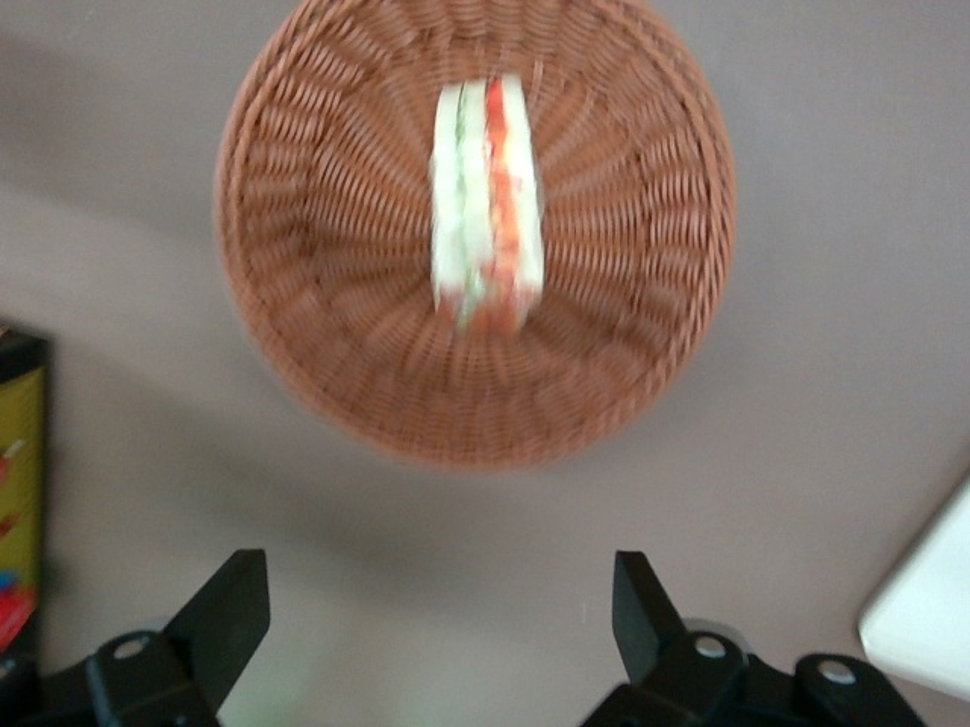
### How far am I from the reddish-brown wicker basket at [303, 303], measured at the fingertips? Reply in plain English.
Distance from the fingertips to the reddish-brown wicker basket at [303, 303]: 26.4 cm.

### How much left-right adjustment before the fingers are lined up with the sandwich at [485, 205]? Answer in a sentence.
To be in line with the sandwich at [485, 205], the fingertips should slide 1.1 cm right.

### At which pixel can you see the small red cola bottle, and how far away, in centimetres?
I can't find the small red cola bottle in this picture.

